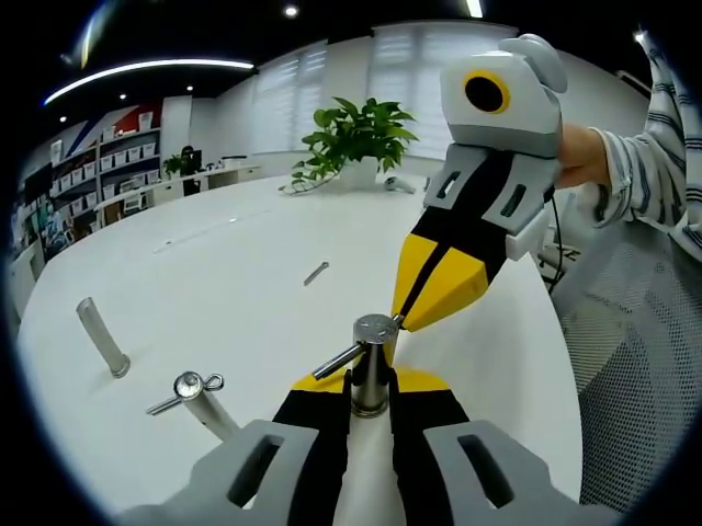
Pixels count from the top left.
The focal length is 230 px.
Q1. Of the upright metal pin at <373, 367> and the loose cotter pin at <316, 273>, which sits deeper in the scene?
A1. the loose cotter pin

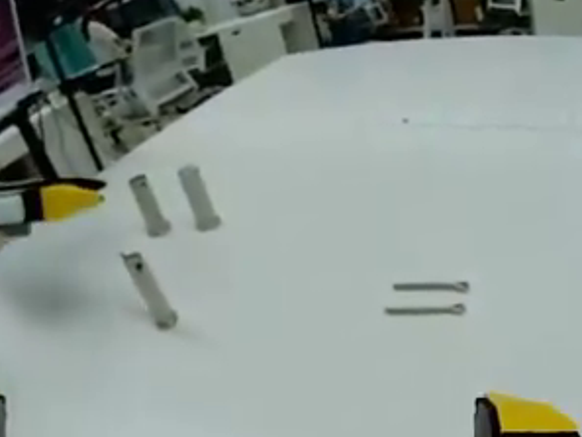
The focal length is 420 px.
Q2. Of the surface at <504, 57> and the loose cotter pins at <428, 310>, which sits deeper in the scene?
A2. the surface at <504, 57>

